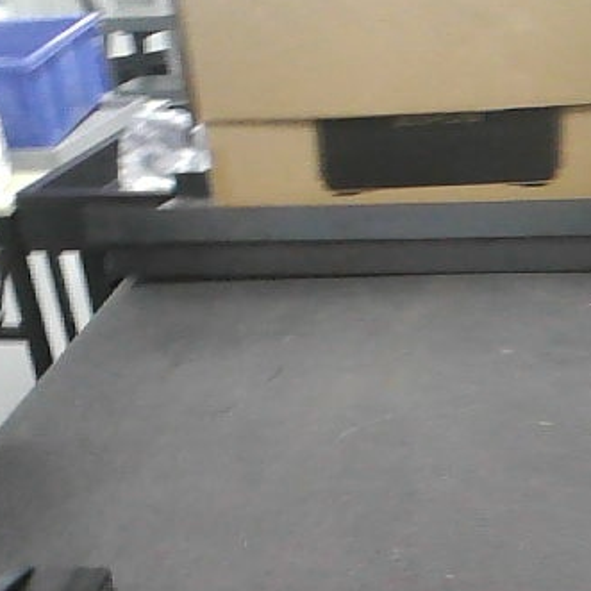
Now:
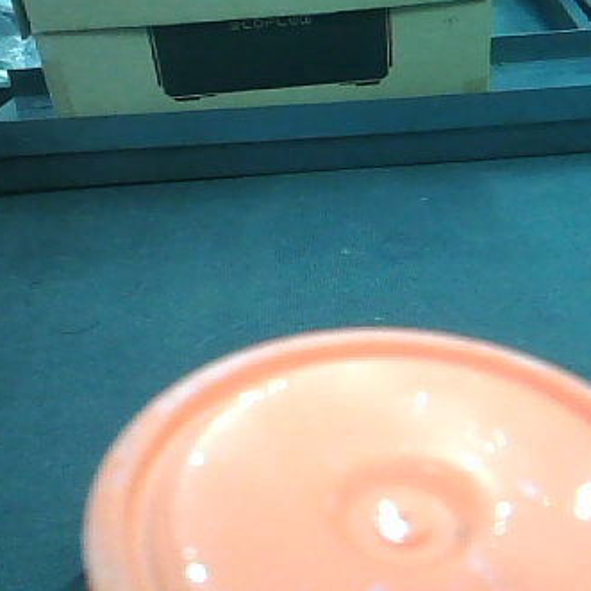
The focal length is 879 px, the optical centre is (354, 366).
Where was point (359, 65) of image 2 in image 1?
[527, 165]
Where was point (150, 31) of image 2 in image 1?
[317, 124]
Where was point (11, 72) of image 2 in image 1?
[175, 176]
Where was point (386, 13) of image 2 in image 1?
[559, 112]
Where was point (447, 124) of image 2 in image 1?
out of view
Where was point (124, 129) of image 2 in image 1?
[280, 220]
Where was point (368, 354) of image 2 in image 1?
moved
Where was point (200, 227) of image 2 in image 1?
[349, 320]
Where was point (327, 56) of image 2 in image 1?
[496, 155]
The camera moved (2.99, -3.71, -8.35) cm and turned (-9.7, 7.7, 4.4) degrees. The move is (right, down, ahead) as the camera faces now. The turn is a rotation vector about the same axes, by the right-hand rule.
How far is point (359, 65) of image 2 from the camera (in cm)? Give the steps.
Same point in image 1: (527, 165)
Lens distortion: small
Corrected for the turn = (527, 165) rotated by (9.7, -7.7, -4.4) degrees = (391, -4)
Shift in y = -4 − 65 = -69 px
Pixels from centre = -4 − 366 = -370 px
Depth = (focal length × move down − pixels from centre × move ahead) ÷ shift = (879 × (-3.71) − (-370) × (-8.35)) ÷ (-69) = (-3261.09 − 3089.5) ÷ (-69) = -6350.59 ÷ (-69) = 92.0 cm
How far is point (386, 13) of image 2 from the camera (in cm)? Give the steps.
Same point in image 1: (559, 112)
Lens distortion: small
Corrected for the turn = (559, 112) rotated by (9.7, -7.7, -4.4) degrees = (420, -63)
Shift in y = -63 − 13 = -76 px
Pixels from centre = -63 − 366 = -429 px
Depth = (focal length × move down − pixels from centre × move ahead) ÷ shift = (879 × (-3.71) − (-429) × (-8.35)) ÷ (-76) = (-3261.09 − 3582.15) ÷ (-76) = -6843.24 ÷ (-76) = 90.0 cm
